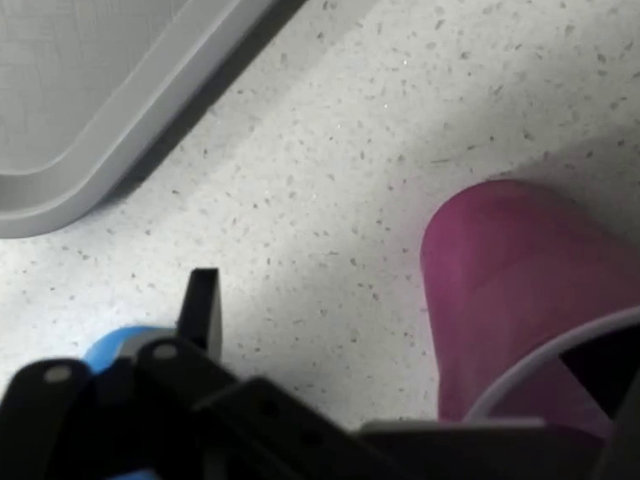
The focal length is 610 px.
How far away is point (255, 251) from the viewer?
239 mm

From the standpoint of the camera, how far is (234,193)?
22.8 centimetres

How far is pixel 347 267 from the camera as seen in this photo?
243 mm

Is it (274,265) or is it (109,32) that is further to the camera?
(274,265)

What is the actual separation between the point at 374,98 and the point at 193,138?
6.5 cm

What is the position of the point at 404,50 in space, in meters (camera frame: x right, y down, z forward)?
(0.028, -0.063, 0.208)

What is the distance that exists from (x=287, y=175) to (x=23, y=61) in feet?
0.331

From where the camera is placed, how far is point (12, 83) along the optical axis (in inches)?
8.17

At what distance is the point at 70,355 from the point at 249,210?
105 millimetres

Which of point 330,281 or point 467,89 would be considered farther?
point 330,281

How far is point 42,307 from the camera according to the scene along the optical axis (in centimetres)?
24.9

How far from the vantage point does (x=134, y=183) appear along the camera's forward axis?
0.740ft

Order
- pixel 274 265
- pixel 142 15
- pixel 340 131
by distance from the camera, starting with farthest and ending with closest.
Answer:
1. pixel 274 265
2. pixel 340 131
3. pixel 142 15

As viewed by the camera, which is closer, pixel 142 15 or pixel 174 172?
pixel 142 15

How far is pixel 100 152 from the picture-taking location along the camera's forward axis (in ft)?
0.681

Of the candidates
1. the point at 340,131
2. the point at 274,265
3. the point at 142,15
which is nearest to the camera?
the point at 142,15

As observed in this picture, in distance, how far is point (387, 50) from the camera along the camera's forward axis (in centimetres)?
20.7

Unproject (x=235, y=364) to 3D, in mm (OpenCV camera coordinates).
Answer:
(-36, 54, 262)

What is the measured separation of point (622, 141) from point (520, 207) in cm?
5.3

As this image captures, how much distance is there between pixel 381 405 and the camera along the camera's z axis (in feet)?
0.893

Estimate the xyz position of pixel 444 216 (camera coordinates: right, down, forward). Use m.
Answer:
(0.043, -0.008, 0.221)

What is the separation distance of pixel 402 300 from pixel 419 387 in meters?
0.044

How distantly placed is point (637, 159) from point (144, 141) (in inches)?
6.75
